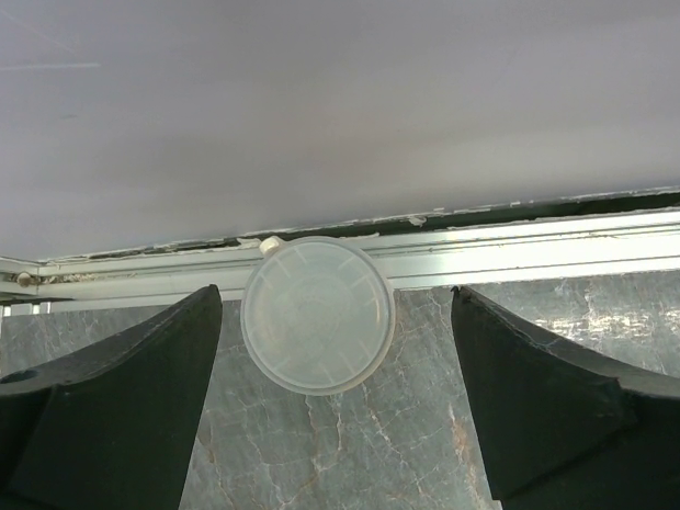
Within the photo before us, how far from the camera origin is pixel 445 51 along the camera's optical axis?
14.0 centimetres

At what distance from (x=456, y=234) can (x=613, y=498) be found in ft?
1.00

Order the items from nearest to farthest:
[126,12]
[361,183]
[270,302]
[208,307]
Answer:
[126,12] → [208,307] → [270,302] → [361,183]

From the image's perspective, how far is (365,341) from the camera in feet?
0.57

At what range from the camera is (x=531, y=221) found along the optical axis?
0.36m

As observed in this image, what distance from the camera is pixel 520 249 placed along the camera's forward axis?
0.35 meters

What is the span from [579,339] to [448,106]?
20.3 centimetres

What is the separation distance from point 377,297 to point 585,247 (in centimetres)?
24.9

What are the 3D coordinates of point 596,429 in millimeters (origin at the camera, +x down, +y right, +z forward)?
(28, 41, 68)

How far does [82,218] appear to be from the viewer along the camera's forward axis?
0.976 feet

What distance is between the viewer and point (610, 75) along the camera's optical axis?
0.17m

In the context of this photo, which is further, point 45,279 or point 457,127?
point 45,279

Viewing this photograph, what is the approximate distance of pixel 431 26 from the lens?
12.7 centimetres

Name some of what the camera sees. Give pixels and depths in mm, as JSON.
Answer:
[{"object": "pale-lidded can", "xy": [319, 314], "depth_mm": 177}, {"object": "aluminium rail", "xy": [516, 253], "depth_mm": 348}]

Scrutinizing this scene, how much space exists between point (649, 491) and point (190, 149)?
19.6 centimetres

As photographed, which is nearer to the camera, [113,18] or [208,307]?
[113,18]

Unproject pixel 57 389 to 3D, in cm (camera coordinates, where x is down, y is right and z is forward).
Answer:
(2.1, -4.4, 6.6)

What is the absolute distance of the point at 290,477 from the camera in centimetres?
30.7
